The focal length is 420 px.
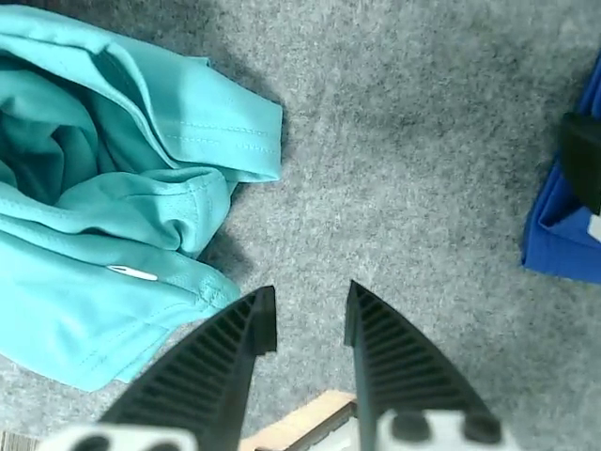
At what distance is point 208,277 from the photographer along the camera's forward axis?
19.5 centimetres

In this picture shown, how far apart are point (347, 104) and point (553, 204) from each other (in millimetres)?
110

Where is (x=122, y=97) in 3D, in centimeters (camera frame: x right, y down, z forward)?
(-5.8, -4.3, 14.0)

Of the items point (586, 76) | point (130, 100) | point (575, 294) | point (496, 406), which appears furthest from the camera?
point (496, 406)

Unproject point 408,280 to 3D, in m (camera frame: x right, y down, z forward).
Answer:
(0.057, 0.028, 0.222)

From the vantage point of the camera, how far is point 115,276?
161 mm

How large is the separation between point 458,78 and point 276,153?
8.9cm

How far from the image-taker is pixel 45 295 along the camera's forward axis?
185 mm

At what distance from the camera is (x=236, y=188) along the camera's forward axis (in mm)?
208

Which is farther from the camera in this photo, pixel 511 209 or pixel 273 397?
pixel 273 397

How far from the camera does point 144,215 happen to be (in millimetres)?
168

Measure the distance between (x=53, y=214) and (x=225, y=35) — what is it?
0.106 m

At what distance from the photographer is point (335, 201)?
8.22 inches

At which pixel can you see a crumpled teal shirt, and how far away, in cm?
(114,189), 16.7 cm

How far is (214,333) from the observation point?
0.349ft

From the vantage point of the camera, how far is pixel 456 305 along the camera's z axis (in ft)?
0.743

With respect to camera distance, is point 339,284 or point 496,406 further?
point 496,406

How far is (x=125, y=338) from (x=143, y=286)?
0.217 ft
